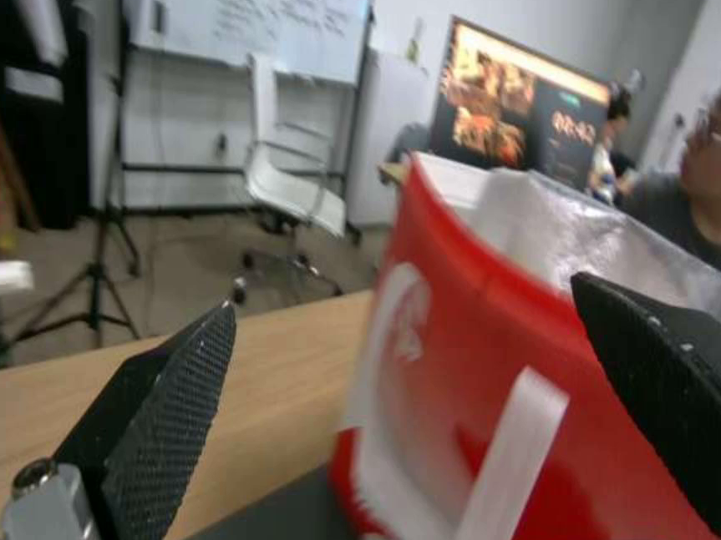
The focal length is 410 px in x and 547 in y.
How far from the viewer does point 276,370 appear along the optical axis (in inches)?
21.95

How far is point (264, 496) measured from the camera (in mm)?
418

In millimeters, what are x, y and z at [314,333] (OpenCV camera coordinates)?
(-72, 75, 645)

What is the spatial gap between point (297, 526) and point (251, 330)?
0.255 meters

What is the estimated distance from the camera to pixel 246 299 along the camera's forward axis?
2064mm

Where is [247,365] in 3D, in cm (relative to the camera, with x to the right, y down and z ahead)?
(-15.1, 9.6, 54.9)

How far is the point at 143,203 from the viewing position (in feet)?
7.970

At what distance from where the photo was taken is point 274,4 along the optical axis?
7.705 ft

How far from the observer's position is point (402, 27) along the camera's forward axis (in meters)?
2.842

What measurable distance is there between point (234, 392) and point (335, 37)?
2.456 metres

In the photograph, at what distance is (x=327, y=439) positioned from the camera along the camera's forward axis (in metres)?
0.498

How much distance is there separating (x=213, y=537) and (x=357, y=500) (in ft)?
0.447

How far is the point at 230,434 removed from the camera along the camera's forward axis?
1.512 feet

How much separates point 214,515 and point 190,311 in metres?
1.645

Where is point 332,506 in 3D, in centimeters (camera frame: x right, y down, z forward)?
(-2.9, 18.9, 43.4)

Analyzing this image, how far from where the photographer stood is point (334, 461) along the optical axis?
17.86 inches
